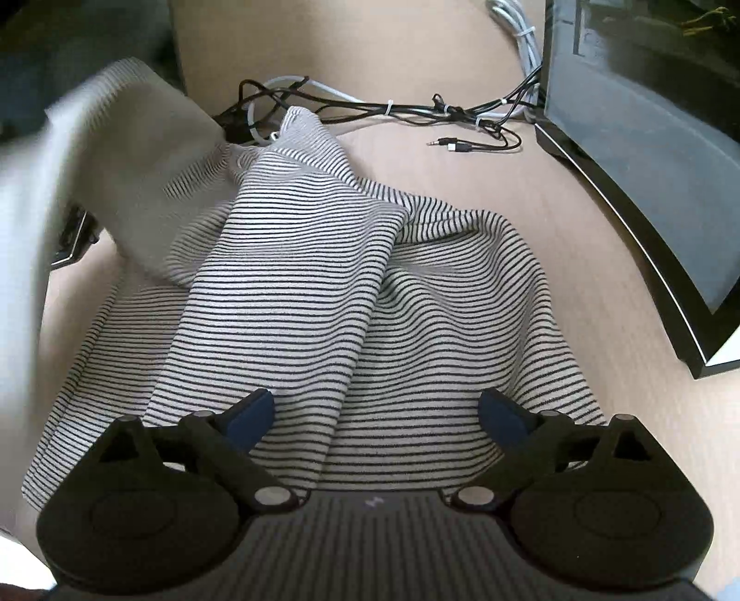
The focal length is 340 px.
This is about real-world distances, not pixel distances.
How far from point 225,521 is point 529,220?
0.933 ft

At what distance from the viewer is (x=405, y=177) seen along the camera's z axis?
1.024 ft

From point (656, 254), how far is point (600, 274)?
0.048 meters

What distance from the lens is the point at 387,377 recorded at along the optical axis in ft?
0.512

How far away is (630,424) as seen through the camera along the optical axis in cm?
7.0

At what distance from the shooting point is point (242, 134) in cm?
38.2

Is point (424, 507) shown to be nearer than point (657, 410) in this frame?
Yes

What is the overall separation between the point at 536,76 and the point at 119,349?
1.697 ft

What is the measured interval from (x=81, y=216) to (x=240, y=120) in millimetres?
228

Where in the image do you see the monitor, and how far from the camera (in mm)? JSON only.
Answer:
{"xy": [648, 185], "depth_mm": 180}

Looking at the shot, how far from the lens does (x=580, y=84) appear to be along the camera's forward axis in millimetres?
245

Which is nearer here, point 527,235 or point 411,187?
point 527,235

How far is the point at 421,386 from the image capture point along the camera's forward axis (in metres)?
0.150

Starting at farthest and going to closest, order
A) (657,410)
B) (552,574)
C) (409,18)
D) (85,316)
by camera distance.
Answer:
(409,18)
(85,316)
(657,410)
(552,574)

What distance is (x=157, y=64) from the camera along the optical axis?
0.202 m

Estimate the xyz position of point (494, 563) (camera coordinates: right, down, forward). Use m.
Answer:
(0.018, 0.038, 0.038)

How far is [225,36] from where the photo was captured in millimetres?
328

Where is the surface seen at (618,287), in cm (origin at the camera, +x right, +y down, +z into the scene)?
(17.8, -1.2, 20.6)
